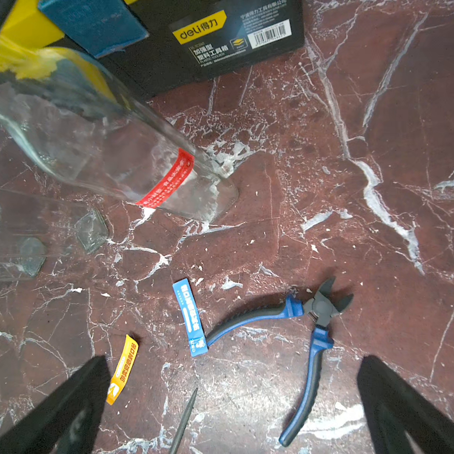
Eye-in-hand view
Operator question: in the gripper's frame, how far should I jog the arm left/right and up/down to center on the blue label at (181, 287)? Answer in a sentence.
Shift 62 millimetres left and 112 millimetres down.

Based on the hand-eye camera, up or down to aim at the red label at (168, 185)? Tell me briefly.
Up in the wrist-cam view.

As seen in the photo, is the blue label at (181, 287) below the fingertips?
No.

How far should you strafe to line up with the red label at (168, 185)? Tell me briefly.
45 millimetres left, more or less.

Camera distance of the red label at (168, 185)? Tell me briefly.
Close to 176 millimetres.

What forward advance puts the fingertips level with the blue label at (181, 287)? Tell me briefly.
Looks like 179 millimetres.

